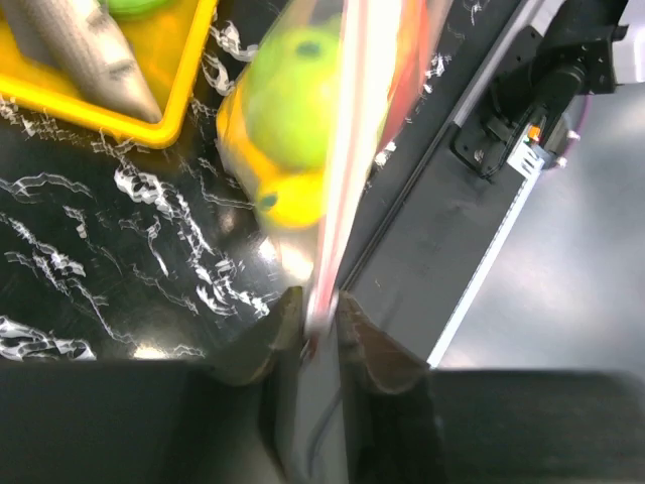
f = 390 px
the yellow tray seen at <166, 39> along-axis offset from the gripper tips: 300 mm
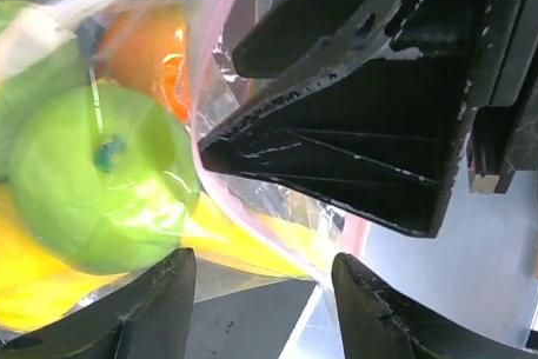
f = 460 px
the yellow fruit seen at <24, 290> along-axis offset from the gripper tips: 21 mm
